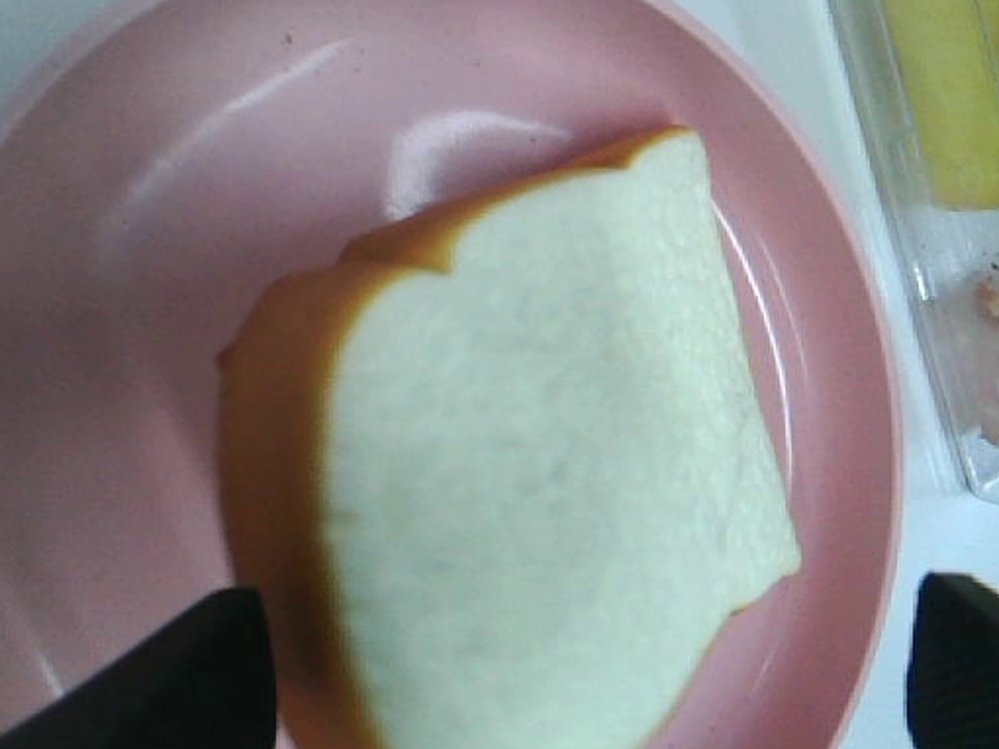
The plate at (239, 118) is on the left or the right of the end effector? left
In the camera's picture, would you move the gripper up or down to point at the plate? up
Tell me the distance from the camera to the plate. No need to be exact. 17 cm
